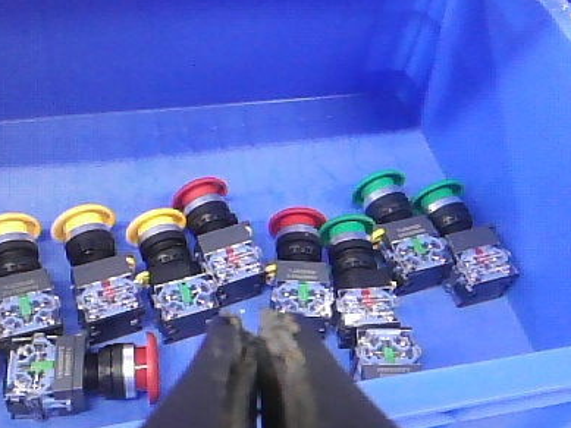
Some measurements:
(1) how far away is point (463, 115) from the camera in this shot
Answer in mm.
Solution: Roughly 500 millimeters from the viewpoint.
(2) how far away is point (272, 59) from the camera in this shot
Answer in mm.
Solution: Roughly 523 millimeters from the viewpoint.
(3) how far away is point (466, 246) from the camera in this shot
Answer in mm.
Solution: Roughly 456 millimeters from the viewpoint.
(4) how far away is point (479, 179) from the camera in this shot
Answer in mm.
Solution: Roughly 489 millimeters from the viewpoint.
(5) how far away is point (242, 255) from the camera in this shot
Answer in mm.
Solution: Roughly 434 millimeters from the viewpoint.
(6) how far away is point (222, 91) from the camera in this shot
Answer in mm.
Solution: Roughly 536 millimeters from the viewpoint.
